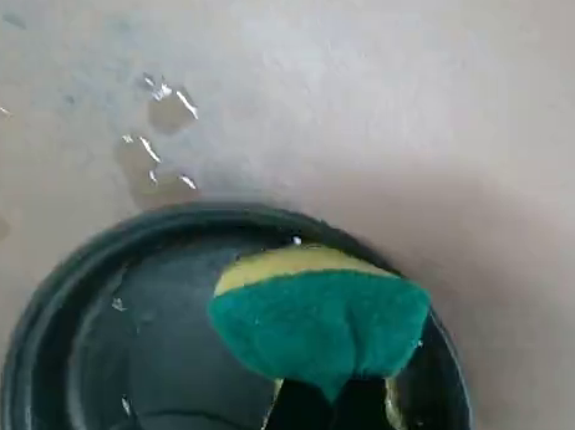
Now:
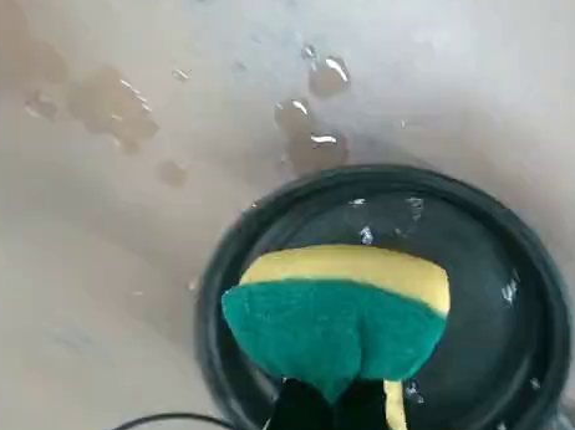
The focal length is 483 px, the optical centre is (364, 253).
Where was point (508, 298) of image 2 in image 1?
hidden
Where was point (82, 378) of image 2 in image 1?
out of view
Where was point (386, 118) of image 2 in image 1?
[238, 154]
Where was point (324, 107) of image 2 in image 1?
[167, 143]
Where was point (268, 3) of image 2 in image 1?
[98, 29]
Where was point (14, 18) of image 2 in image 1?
out of view
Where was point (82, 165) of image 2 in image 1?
out of view
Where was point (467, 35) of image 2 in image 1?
[321, 60]
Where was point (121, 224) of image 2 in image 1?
out of view
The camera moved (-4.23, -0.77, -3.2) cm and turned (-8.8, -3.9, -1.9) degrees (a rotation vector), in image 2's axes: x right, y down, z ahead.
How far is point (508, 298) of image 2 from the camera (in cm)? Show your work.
Match in image 1: hidden, so can't triangulate
Depth ≈ 22.1 cm
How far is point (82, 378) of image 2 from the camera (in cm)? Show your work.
Match in image 1: out of view, so can't triangulate
Depth ≈ 27.1 cm
